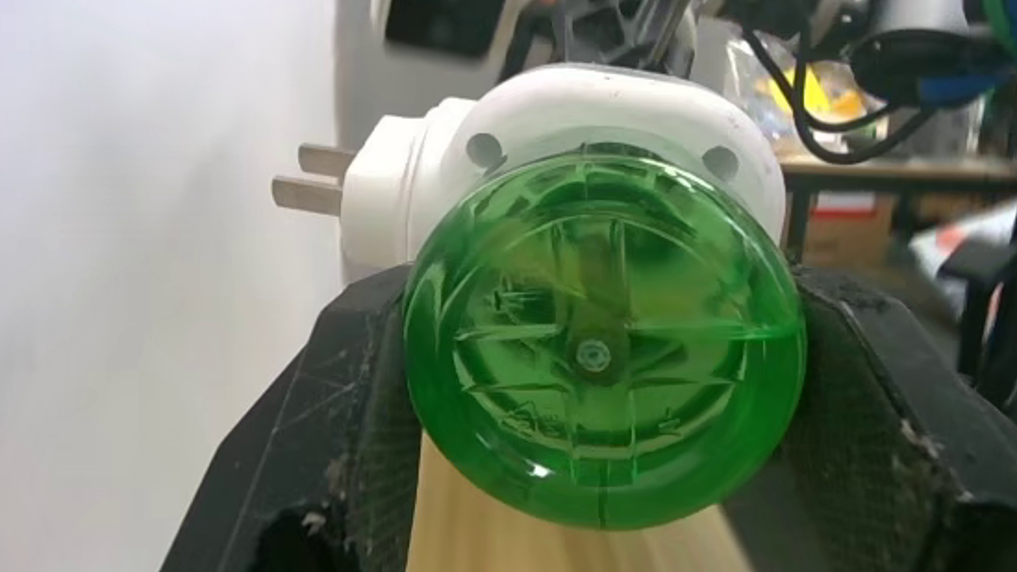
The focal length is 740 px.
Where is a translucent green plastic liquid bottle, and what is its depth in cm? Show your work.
Location: (606, 341)
Opposite edges: (414, 404), (790, 279)
Apparent size = √((790 - 414)² + (404 - 279)²) = 396 px
Real size ≈ 4.3 cm
Depth = focal length × real size / apparent size = 740 × 4.3 / 396 = 8.0 cm
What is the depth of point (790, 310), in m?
0.077
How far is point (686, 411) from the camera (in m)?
0.081
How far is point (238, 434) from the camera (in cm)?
6.5
